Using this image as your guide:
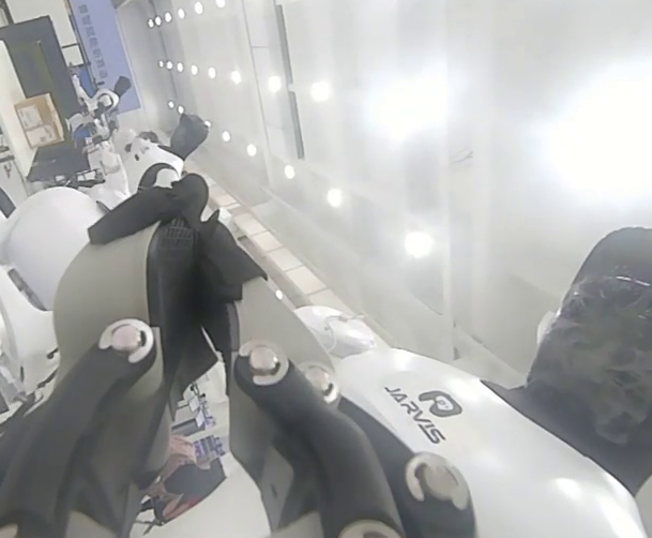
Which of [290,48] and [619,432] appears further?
[290,48]

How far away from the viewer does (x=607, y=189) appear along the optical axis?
6.798 meters

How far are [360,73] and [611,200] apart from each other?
13.382ft

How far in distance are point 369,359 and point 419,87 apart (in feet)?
26.245

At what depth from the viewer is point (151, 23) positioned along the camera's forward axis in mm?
7930

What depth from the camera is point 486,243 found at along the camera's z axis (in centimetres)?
838.5

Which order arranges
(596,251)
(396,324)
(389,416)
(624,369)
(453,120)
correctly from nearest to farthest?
(389,416)
(624,369)
(596,251)
(453,120)
(396,324)

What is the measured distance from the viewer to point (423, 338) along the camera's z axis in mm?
8976

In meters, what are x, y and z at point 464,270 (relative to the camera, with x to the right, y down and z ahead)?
(2.106, -0.021, 8.796)

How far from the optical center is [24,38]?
2612 millimetres

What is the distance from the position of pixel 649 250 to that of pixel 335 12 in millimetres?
8936

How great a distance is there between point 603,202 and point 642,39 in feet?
6.198

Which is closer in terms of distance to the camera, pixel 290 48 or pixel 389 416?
pixel 389 416

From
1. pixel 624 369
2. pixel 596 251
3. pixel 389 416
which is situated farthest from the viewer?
pixel 596 251

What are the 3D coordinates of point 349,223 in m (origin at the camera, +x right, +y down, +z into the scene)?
(0.310, -0.904, 9.457)

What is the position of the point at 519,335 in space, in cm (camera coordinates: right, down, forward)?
(278.4, 98.3, 847.4)

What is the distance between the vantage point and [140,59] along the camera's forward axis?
26.223 ft

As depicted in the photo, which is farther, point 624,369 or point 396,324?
point 396,324

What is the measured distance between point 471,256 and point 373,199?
6.040 feet

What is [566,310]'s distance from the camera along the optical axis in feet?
2.002

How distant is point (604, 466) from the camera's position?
0.558 m

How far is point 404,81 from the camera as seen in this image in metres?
7.970

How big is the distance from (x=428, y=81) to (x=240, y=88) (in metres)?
3.401
